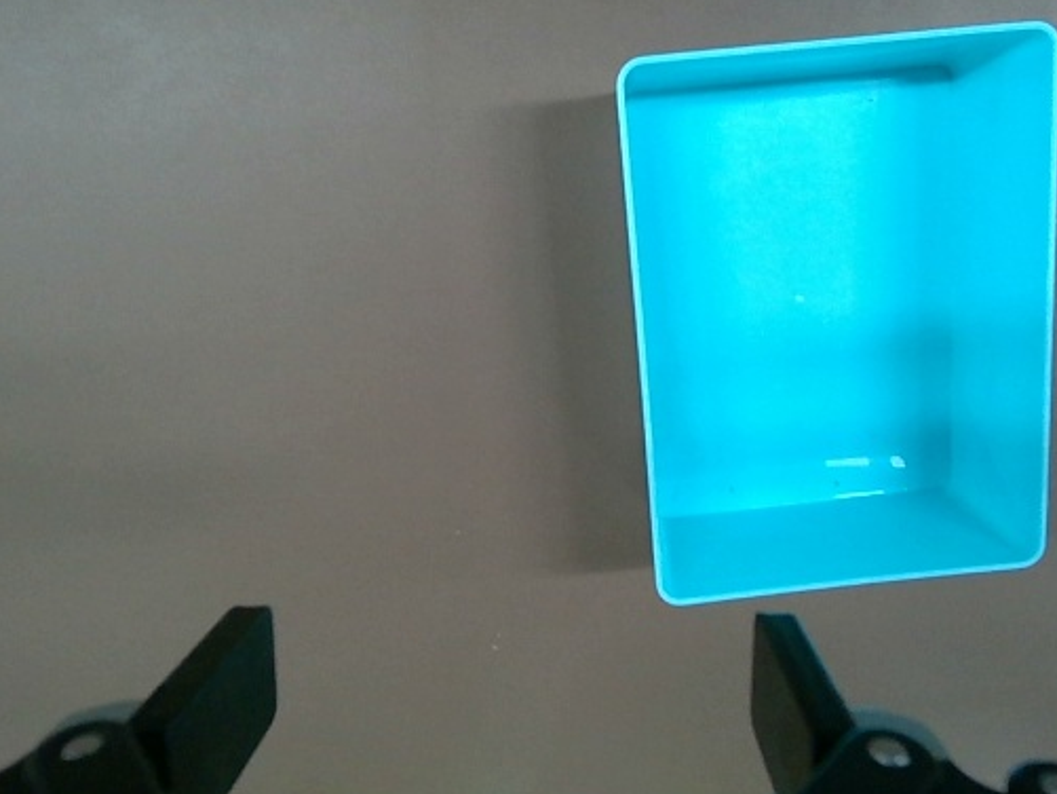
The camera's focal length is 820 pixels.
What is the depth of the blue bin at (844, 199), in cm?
51.0
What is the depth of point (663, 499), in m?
0.590
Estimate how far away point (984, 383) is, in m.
0.561
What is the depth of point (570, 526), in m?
0.592
